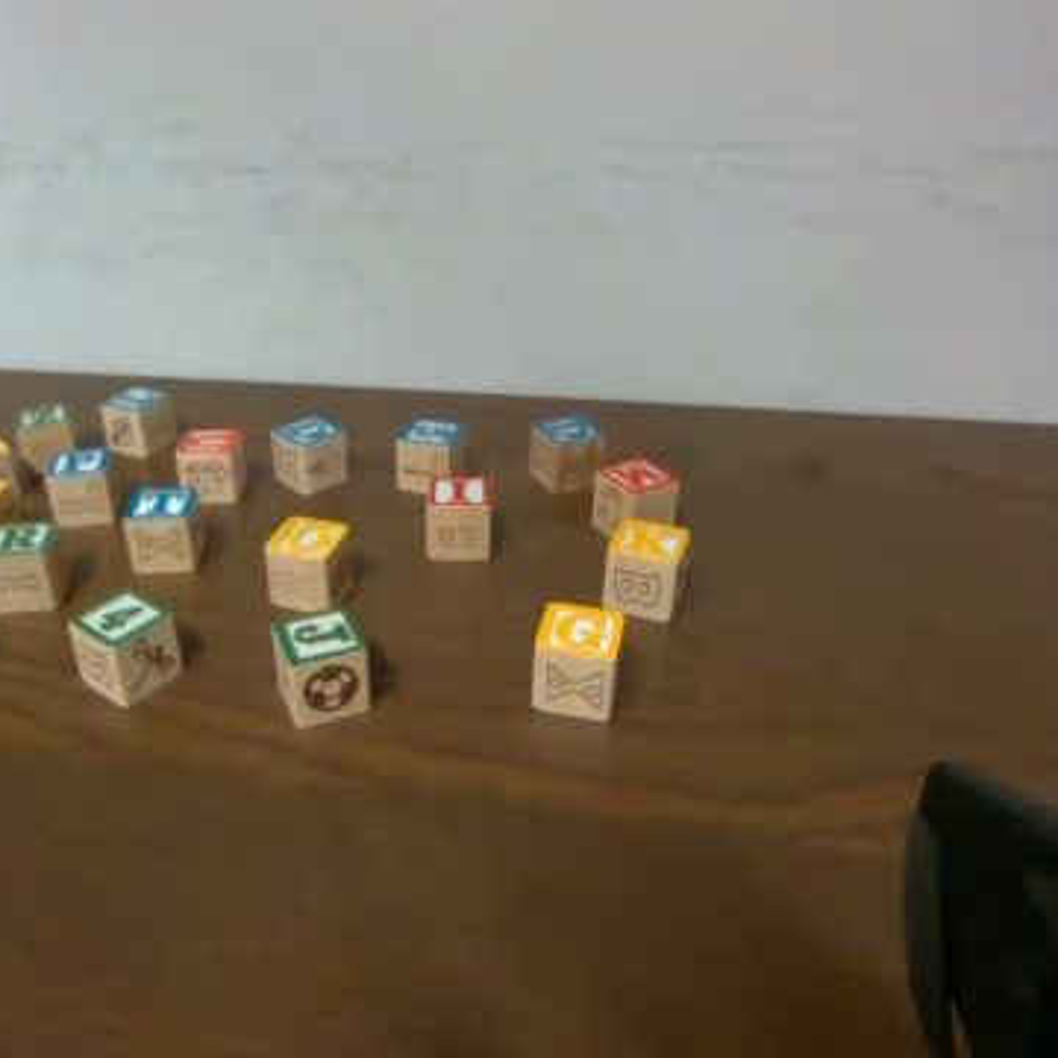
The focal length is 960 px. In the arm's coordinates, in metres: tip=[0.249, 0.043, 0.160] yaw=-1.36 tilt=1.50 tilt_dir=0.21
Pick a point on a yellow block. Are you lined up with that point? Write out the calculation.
Yellow block: pixel (577, 630)
Where the gripper would land if lowered vertically: below the picture
Offset right in the picture ≈ 0.062 m
Offset up in the picture ≈ 0.227 m
Picture right, in the arm's axes = (cos(yaw), sin(yaw)) = (cos(-1.36), sin(-1.36)) = (0.209, -0.978)
Picture up, in the arm's axes = (-sin(yaw), cos(yaw)) = (0.978, 0.209)
Move = offset right × picture right + offset up × picture up = 0.062 × (0.209, -0.978) + 0.227 × (0.978, 0.209) = (0.235, -0.013) m
New position = tip + move = (0.249, 0.043) + (0.235, -0.013) = (0.484, 0.030) m
Distance to move = √(0.235² + (-0.013)²) = 0.235 m
Lined up (within 0.02 m)? 0.235 ≥ 0.02, so no
